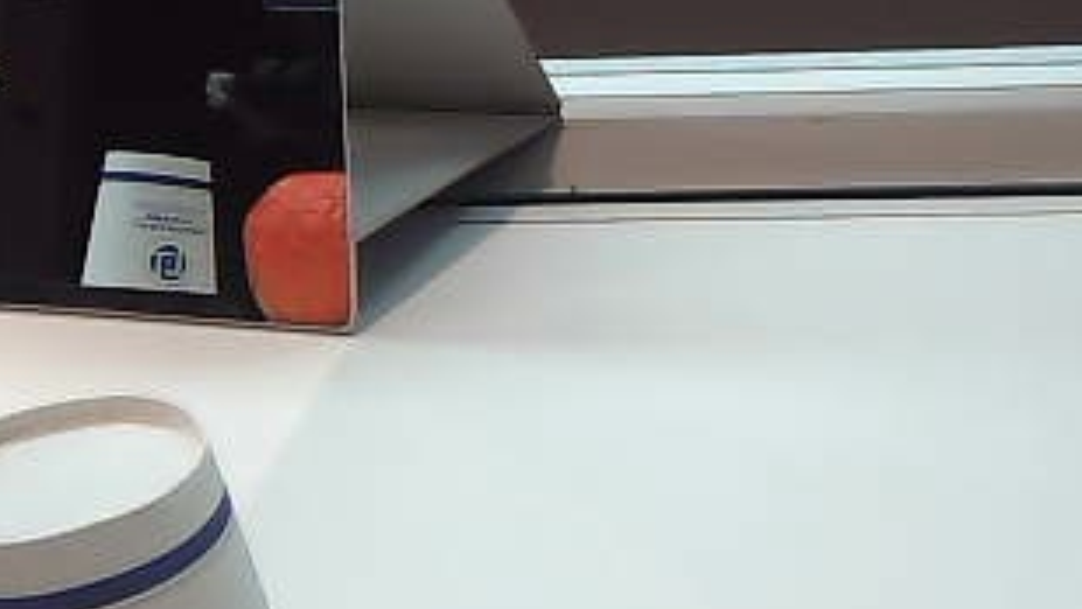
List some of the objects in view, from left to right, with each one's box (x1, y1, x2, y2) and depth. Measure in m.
- white paper cup: [81, 150, 217, 294]; 0.545 m
- red ball: [245, 172, 354, 326]; 0.529 m

